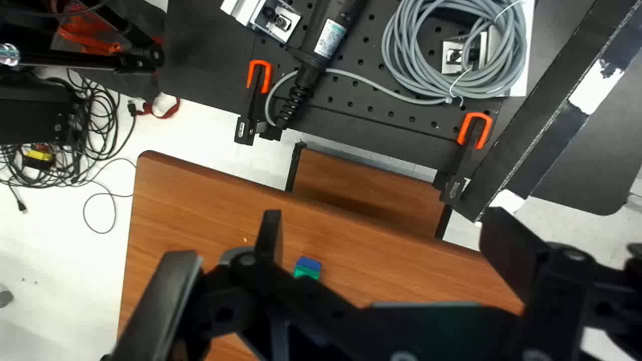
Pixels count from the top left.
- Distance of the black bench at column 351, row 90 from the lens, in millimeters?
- 461 mm
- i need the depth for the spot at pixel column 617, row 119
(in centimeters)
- 39.8 cm
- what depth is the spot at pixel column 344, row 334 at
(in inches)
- 3.0 in
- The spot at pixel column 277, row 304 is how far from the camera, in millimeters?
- 91 mm
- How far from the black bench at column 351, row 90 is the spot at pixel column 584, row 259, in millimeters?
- 376 mm
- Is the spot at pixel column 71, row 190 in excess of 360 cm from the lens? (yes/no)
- no
